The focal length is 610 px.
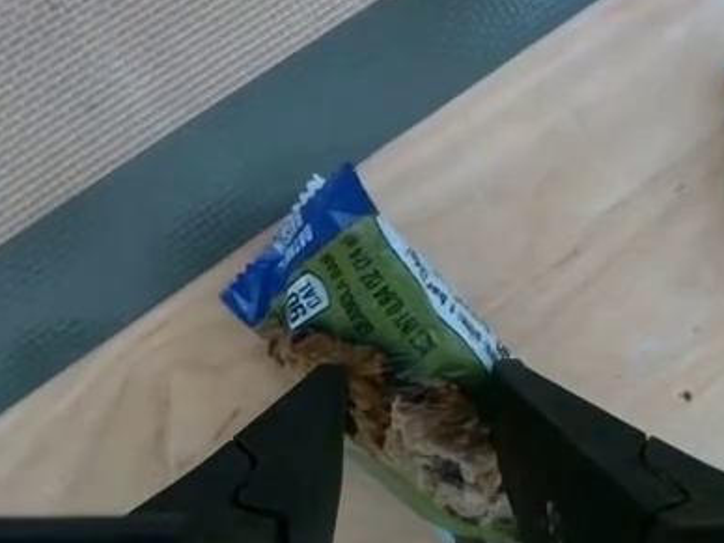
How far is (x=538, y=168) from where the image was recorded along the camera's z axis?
0.143 metres

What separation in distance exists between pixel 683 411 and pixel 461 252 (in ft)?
0.231

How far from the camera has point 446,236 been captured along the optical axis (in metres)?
0.139

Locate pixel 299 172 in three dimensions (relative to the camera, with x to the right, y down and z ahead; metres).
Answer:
(-0.014, -0.022, 0.133)

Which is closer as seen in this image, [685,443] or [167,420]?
[167,420]

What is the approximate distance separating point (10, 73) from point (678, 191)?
154 mm

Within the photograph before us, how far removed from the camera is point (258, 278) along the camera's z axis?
11.8 centimetres

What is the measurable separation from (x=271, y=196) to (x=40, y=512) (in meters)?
0.082

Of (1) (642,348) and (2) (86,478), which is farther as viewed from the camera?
(1) (642,348)

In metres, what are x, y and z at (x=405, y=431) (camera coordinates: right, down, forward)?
(0.008, 0.030, 0.113)

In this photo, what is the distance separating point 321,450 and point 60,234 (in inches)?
3.16

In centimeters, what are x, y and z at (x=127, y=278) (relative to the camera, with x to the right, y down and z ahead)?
(-4.9, 0.2, 12.7)

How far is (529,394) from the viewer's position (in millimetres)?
90

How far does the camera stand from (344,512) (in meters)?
0.135

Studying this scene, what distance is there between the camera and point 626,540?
0.063 meters

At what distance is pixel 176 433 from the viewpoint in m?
0.129

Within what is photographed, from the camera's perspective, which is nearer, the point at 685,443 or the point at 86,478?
the point at 86,478

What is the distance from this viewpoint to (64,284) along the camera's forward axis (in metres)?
0.125

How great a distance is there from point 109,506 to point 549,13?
0.489 feet

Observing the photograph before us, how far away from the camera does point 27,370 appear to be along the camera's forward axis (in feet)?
0.405

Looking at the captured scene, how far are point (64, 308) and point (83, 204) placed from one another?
2.2 cm
